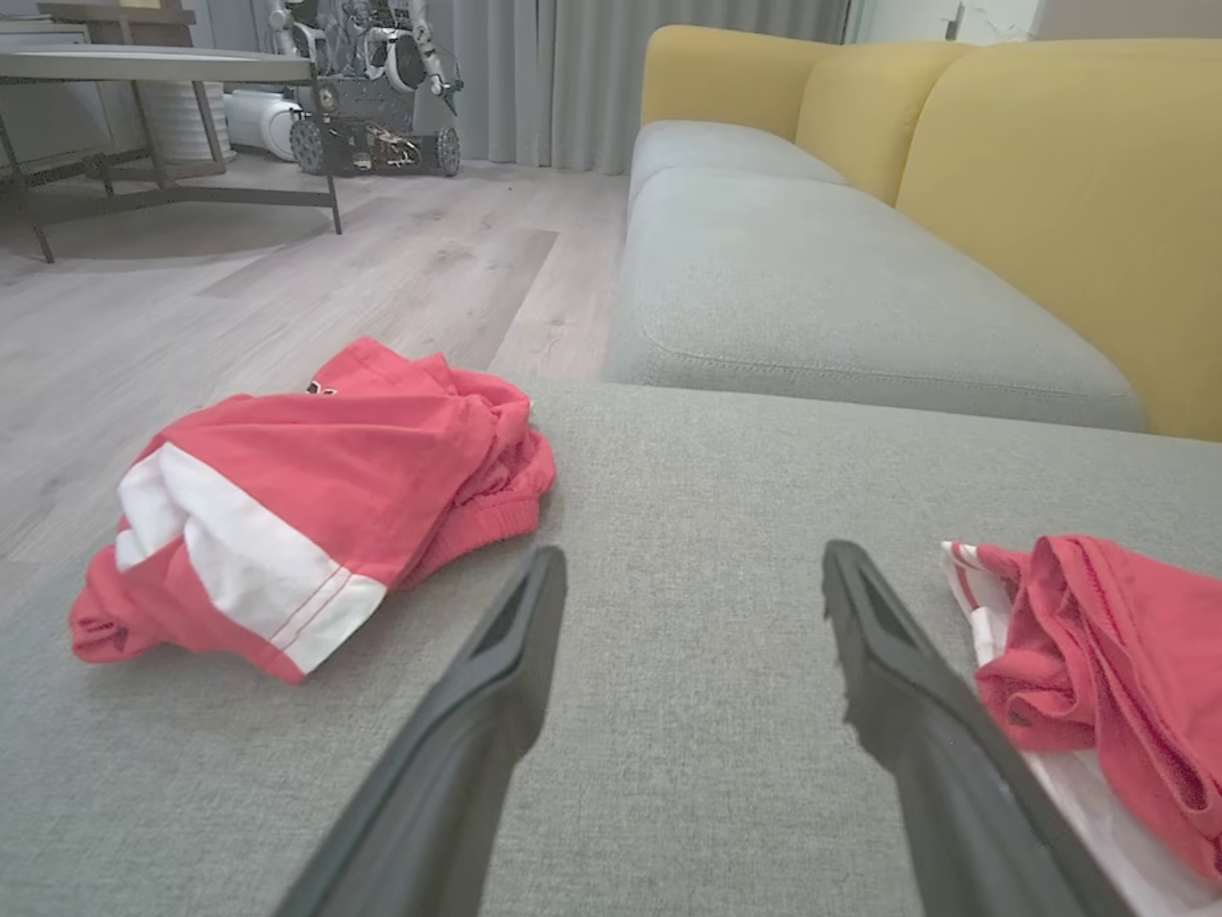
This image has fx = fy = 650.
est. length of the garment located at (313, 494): 20.2 centimeters
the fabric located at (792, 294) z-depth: 69.8 centimeters
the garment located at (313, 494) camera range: 22.7 centimeters
